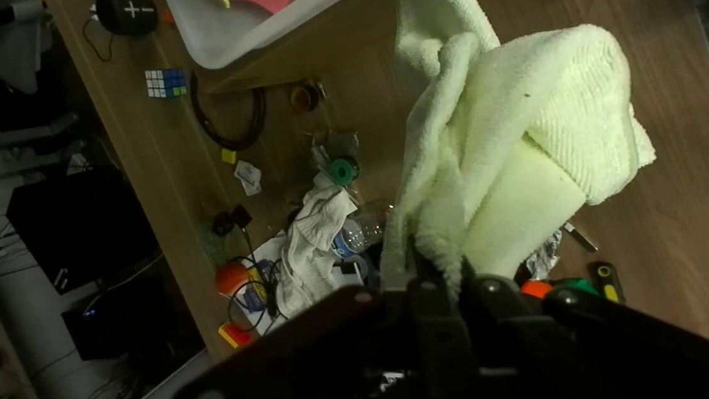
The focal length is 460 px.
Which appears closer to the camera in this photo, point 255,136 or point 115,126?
point 255,136

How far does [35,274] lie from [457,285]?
308.4 cm

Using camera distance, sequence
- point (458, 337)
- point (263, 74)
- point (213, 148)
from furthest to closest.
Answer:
1. point (213, 148)
2. point (263, 74)
3. point (458, 337)

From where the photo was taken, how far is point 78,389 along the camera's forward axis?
2.69 meters

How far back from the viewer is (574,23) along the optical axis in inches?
24.65

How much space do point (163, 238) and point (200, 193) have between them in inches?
8.82

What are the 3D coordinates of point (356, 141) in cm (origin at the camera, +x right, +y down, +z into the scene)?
(0.3, -10.5, 84.1)

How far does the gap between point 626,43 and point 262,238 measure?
76.8cm

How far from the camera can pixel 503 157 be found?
0.16 meters

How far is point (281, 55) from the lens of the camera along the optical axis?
0.53m

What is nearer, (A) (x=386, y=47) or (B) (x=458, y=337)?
(B) (x=458, y=337)

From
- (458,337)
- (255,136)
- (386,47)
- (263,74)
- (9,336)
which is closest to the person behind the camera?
(458,337)

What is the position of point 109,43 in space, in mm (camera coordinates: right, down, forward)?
(-594, -376, 1119)

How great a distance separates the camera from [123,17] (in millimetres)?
938

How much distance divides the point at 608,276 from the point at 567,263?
0.06 m

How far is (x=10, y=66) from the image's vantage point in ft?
5.74

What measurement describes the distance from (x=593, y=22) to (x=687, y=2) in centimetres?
10.0

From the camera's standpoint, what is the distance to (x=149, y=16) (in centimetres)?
97.9

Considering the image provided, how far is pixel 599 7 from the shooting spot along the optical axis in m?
0.60

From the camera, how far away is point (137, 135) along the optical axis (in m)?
1.16

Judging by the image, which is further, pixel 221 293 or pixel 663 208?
pixel 221 293

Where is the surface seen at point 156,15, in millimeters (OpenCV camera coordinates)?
(-425, -395, 995)

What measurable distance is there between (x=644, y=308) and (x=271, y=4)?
0.66m
